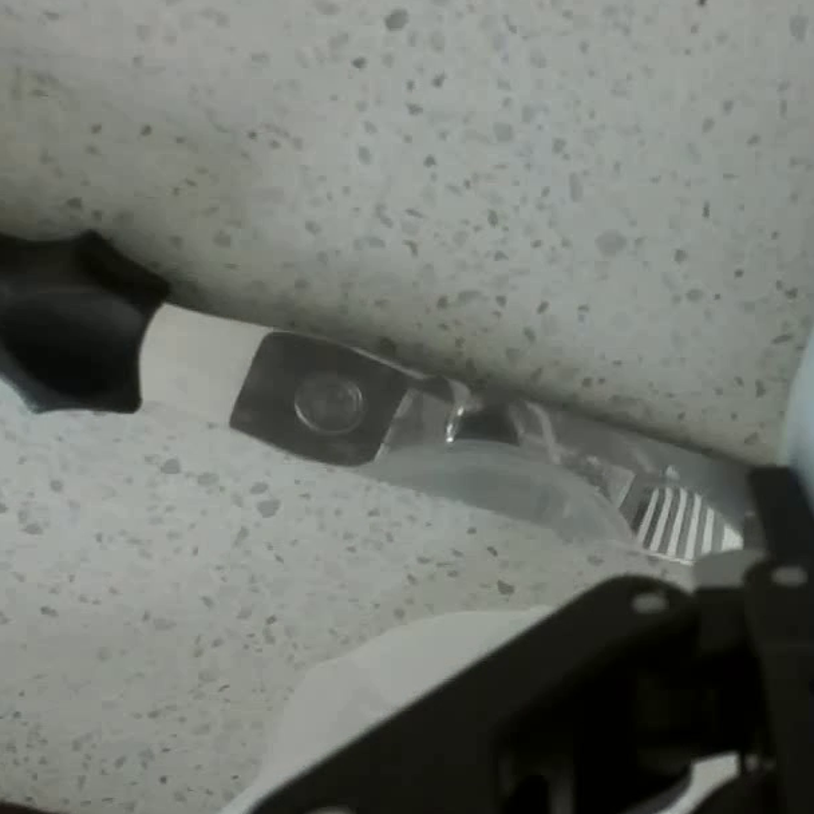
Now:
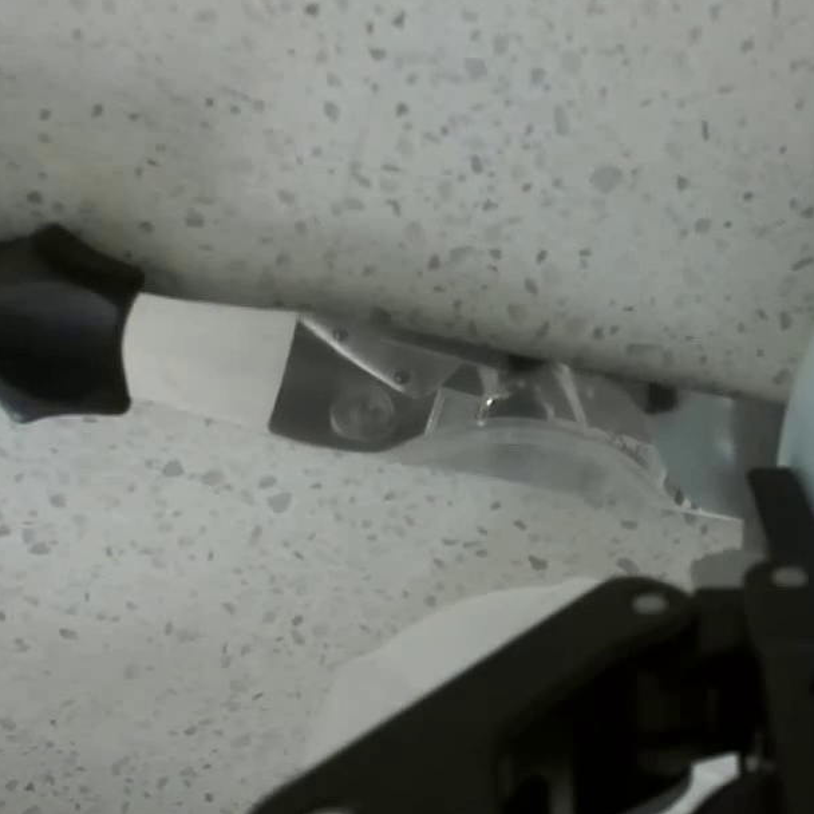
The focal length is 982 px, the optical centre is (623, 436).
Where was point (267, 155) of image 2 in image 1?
[299, 189]
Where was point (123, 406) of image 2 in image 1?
[134, 405]
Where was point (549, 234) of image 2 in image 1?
[552, 288]
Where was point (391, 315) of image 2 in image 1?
[396, 346]
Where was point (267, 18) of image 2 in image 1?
[315, 65]
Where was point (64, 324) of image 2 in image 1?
[91, 326]
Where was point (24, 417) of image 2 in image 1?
[40, 407]
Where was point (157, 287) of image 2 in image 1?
[180, 299]
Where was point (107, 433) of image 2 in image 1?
[114, 427]
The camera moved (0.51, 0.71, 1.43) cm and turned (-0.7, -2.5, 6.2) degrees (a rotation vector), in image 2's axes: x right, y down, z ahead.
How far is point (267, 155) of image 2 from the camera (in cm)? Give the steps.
In image 1: (299, 189)
Lens distortion: small
With the camera's turn undone = (299, 189) rotated by (0.7, 2.5, -6.2) degrees = (320, 214)
Parallax in y = 214 - 155 = 59 px
Pixels from centre = 214 - 436 = -222 px
Depth = (focal length * move down - pixels from centre * move ahead) / parallax = (982 * 0.71 - (-222) * 1.43) / 59 = (697.22 - (-317.46)) / 59 = 1014.68 / 59 = 17.2 cm
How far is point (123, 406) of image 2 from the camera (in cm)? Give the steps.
In image 1: (134, 405)
Lens distortion: small
With the camera's turn undone = (134, 405) rotated by (0.7, 2.5, -6.2) degrees = (185, 443)
Parallax in x = 185 - 123 = 62 px
Pixels from centre = 185 - 623 = -438 px
Depth = (focal length * move right - pixels from centre * move ahead) / parallax = (982 * 0.51 - (-438) * 1.43) / 62 = (500.82 - (-626.34)) / 62 = 1127.16 / 62 = 18.2 cm
